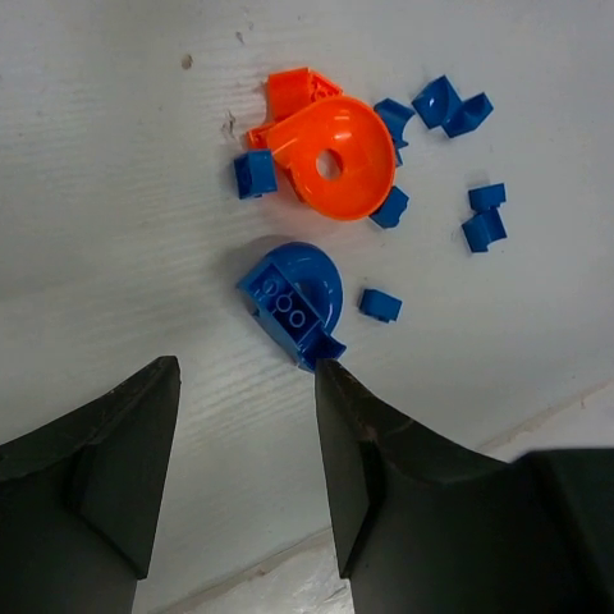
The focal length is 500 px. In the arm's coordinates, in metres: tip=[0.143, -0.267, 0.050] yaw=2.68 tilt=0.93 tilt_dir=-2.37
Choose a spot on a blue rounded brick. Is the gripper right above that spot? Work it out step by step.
Blue rounded brick: pixel (293, 297)
Spot straight below the gripper: (207, 353)
Gap right in the picture ≈ 0.030 m
Gap up in the picture ≈ 0.021 m
Picture right, in the arm's axes = (cos(yaw), sin(yaw)) = (cos(2.68), sin(2.68)) = (-0.895, 0.445)
Picture up, in the arm's axes = (-sin(yaw), cos(yaw)) = (-0.445, -0.895)
Move = gap right * picture right + gap up * picture up = 0.030 * (-0.895, 0.445) + 0.021 * (-0.445, -0.895) = (-0.036, -0.005) m
Goal = tip + move = (0.143, -0.267) + (-0.036, -0.005) = (0.107, -0.272) m
Distance to move = sqrt((-0.036)^2 + (-0.005)^2) = 0.036 m
Lined up (within 0.02 m)? 0.036 >= 0.02, so no
